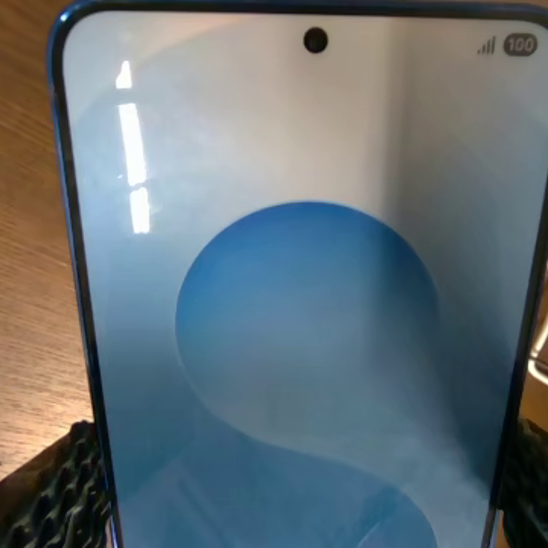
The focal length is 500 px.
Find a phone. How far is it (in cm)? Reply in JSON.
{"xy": [314, 145], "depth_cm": 7.4}
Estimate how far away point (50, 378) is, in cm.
25.3
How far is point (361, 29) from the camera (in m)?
0.070
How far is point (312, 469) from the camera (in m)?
0.091
